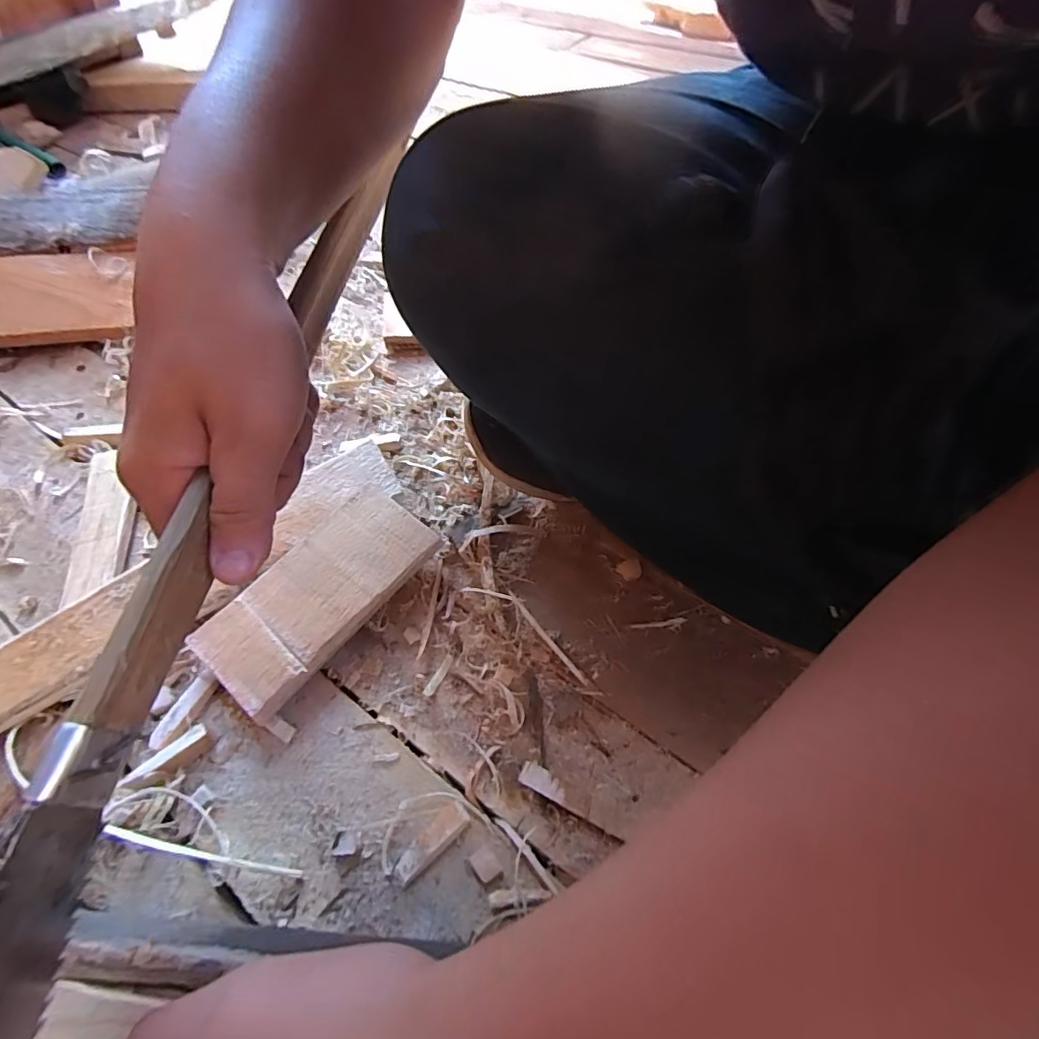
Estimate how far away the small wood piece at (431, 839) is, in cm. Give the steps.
Opposite edges: (463, 806), (395, 881)
Real span ≈ 4.5 cm
Span in the image = √((463 − 395)² + (881 − 806)²) = 101 px
Focal length ≈ 530 px
Depth = focal length × real span ÷ span in the image = 530 × 4.5 ÷ 101 = 23.6 cm
